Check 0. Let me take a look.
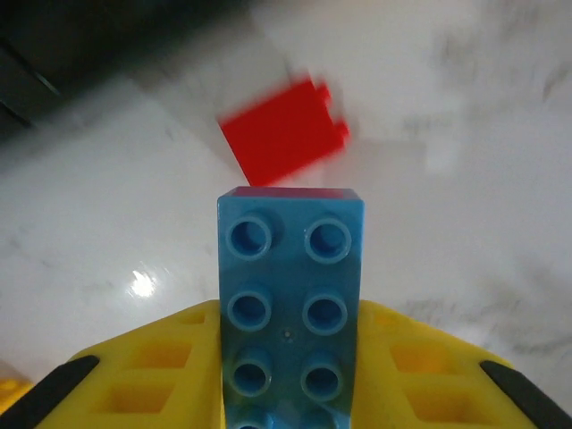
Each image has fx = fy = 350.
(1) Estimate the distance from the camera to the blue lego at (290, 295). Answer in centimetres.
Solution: 8.0 centimetres
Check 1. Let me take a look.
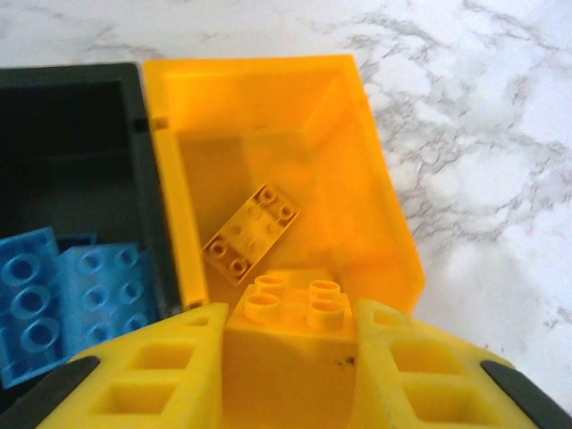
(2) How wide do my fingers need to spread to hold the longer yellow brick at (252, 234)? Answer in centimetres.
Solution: 3.2 centimetres
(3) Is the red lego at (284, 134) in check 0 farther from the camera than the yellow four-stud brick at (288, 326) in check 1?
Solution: yes
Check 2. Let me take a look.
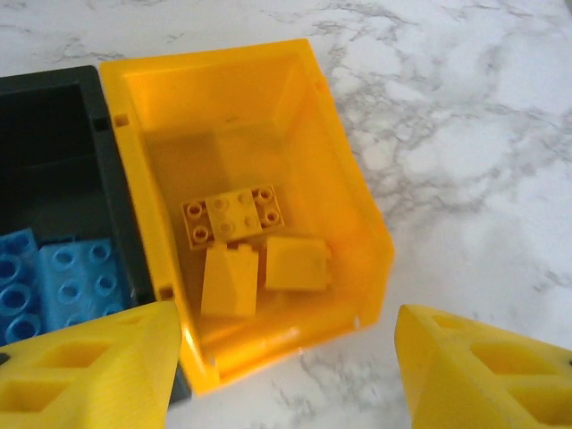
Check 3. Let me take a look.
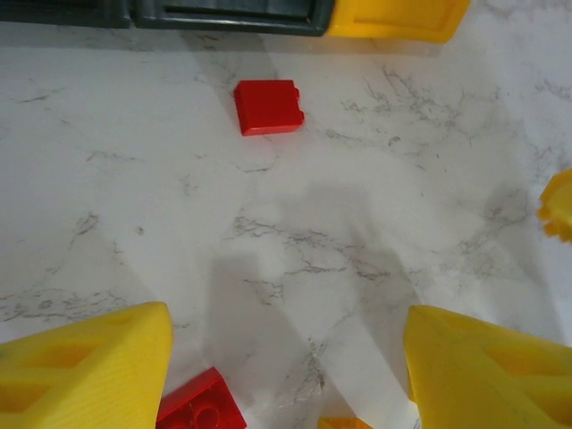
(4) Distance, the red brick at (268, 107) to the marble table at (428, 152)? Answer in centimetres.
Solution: 15.3 centimetres
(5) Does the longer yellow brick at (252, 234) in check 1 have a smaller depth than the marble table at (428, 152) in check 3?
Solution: yes
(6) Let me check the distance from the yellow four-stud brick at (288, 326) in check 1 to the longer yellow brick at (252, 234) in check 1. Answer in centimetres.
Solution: 14.7 centimetres
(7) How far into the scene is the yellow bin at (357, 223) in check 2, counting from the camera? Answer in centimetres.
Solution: 20.0 centimetres
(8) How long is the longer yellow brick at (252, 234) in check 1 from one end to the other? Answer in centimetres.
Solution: 6.3 centimetres
